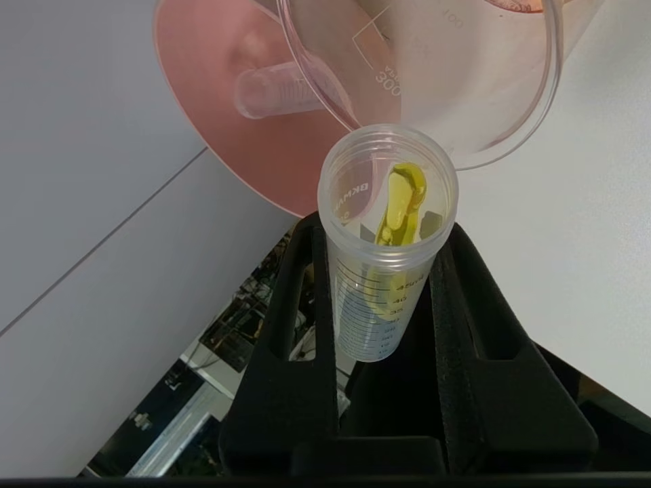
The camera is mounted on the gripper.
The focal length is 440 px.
farthest of the surface at (136, 451) and the surface at (5, 192) ... The surface at (136, 451)
farther one between the surface at (647, 343) and the surface at (172, 417) ... The surface at (172, 417)
estimated depth of the surface at (226, 120) ... 29.9 centimeters
the surface at (624, 97) depth value ... 18.9 centimeters
